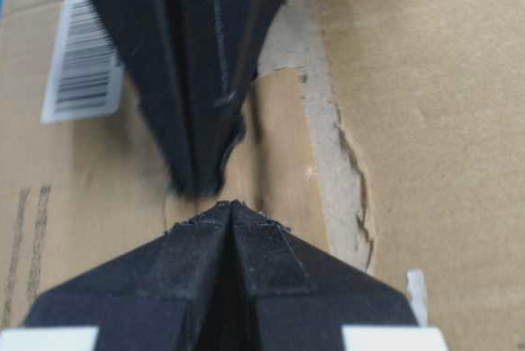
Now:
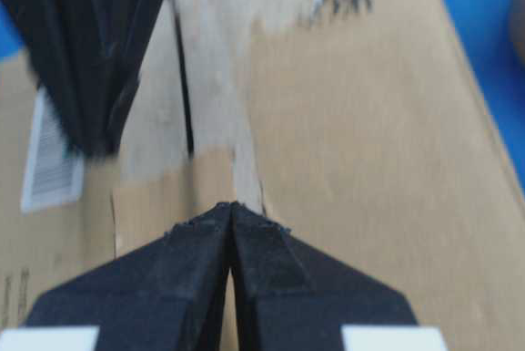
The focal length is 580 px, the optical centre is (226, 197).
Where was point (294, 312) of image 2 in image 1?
on the gripper
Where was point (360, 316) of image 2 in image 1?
on the gripper
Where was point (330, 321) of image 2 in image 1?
on the gripper
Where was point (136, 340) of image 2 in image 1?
on the gripper
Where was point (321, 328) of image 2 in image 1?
on the gripper
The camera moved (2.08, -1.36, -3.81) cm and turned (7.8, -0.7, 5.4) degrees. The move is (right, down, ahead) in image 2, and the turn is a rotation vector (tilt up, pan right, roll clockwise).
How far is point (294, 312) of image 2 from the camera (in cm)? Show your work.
Match in image 1: it moves with the camera, so can't triangulate
Estimated depth ≈ 7.0 cm
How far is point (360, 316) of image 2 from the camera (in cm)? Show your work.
Match in image 1: it moves with the camera, so can't triangulate
Estimated depth ≈ 6.9 cm
